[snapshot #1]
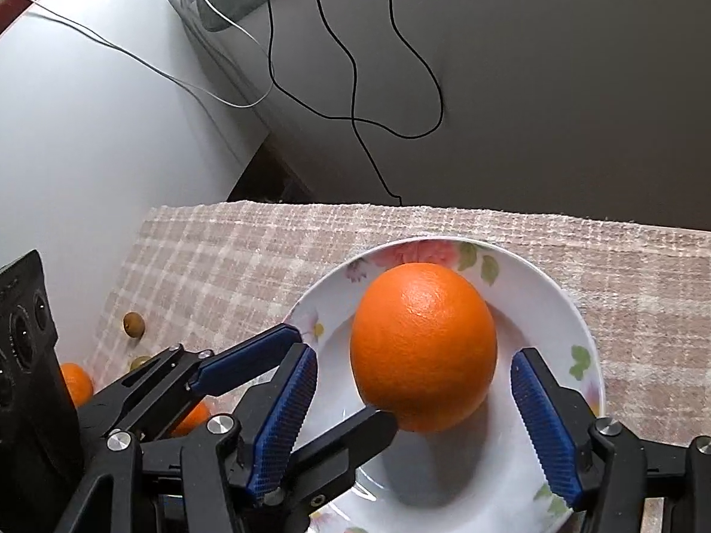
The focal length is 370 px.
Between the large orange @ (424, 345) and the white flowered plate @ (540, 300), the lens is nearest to the large orange.
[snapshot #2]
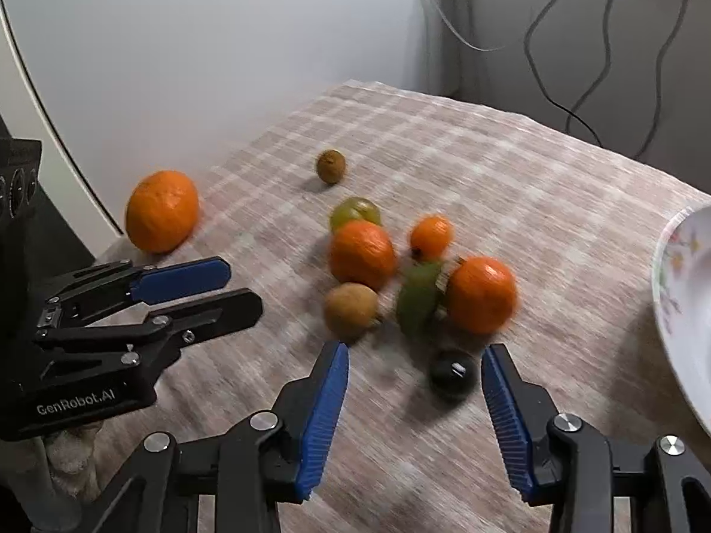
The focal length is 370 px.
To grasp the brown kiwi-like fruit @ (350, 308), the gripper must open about 3.0 cm.
